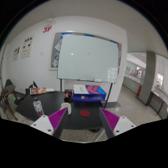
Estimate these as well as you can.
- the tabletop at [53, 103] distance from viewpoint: 2.1ft
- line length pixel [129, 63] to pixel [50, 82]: 16.7ft
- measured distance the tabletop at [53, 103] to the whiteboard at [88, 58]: 3.1ft
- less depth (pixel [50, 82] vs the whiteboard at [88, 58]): the whiteboard at [88, 58]
